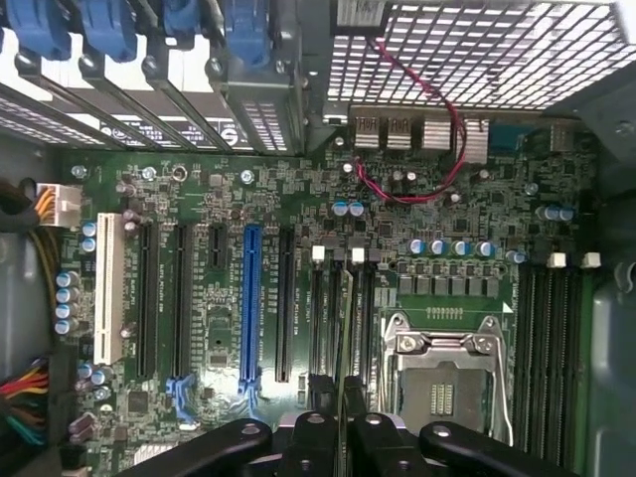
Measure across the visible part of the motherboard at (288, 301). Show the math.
Real span: about 31.6 cm
Edges: (59, 306), (591, 295)
Span in pixels = sqrt((591 - 59)^2 + (306 - 295)^2) = 532 px
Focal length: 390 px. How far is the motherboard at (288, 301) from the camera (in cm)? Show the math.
Depth = focal length * real span / span in pixels = 390 * 31.6 / 532 = 23.2 cm
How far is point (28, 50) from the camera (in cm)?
12.0
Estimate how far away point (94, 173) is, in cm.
23.2
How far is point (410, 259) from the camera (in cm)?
23.5
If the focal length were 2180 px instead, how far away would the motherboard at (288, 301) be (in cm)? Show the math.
Depth = focal length * real span / span in pixels = 2180 * 31.6 / 532 = 129.5 cm
